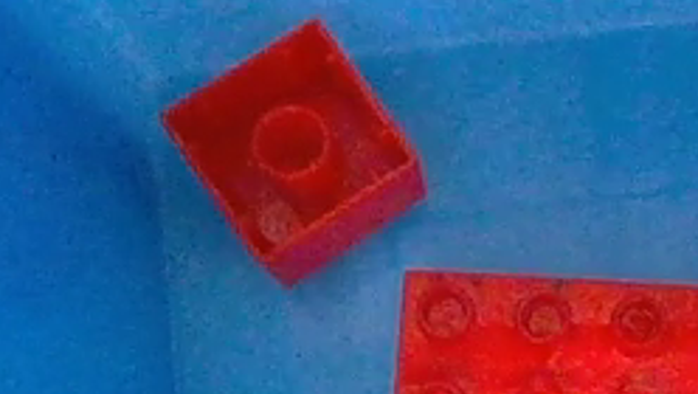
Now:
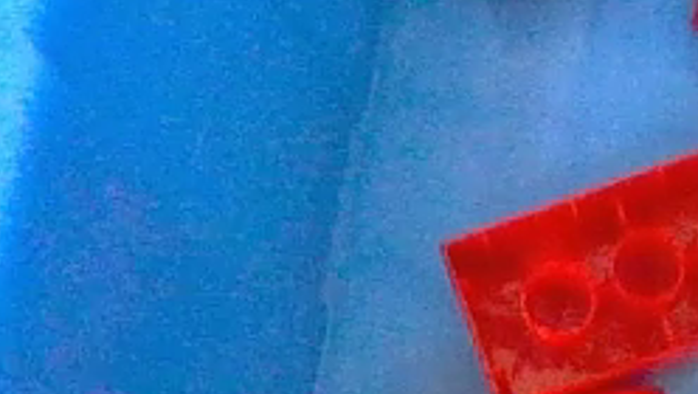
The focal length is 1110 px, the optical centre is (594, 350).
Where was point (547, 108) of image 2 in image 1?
out of view
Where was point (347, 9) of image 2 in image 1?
[129, 386]
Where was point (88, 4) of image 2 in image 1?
out of view
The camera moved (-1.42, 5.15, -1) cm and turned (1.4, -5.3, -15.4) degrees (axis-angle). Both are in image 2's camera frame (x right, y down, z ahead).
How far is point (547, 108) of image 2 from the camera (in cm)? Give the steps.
In image 1: out of view, so can't triangulate
Estimated depth: about 21.5 cm
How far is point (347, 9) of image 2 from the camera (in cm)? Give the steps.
In image 1: (129, 386)
Lens distortion: small
Corrected for the turn = (129, 386) rotated by (-1.4, 5.3, 15.4) degrees = (248, 304)
Shift in y = 304 - 9 = 295 px
Pixels from centre = 304 - 350 = -46 px
Depth = (focal length * move down - pixels from centre * move ahead) / shift = (1110 * 5.15 - (-46) * (-1)) / 295 = (5716.5 - 46) / 295 = 5670.5 / 295 = 19.2 cm
